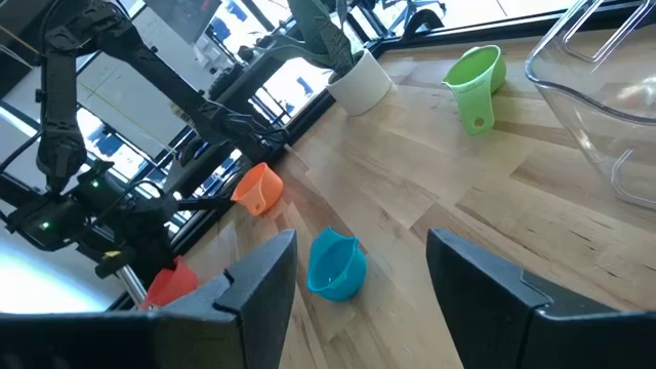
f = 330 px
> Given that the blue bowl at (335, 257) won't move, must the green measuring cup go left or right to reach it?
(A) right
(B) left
B
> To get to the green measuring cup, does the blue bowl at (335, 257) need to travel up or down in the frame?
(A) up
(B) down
A
